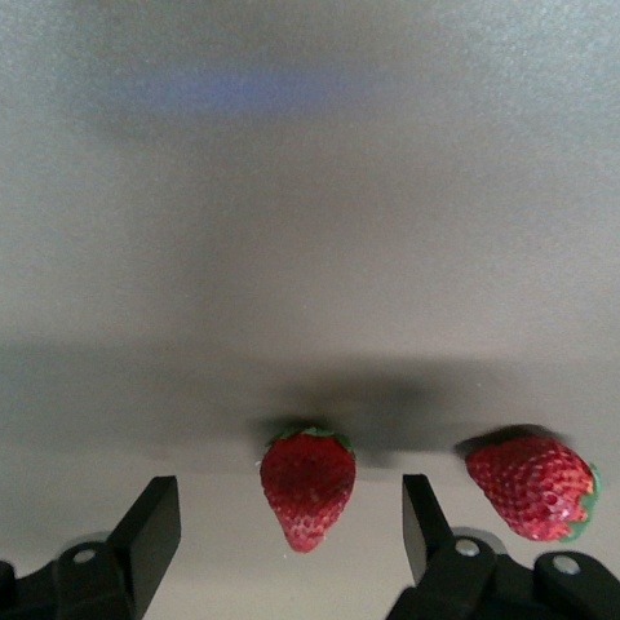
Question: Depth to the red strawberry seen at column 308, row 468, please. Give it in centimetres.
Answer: 15.5

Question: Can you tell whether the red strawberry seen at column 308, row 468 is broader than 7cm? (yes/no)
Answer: no

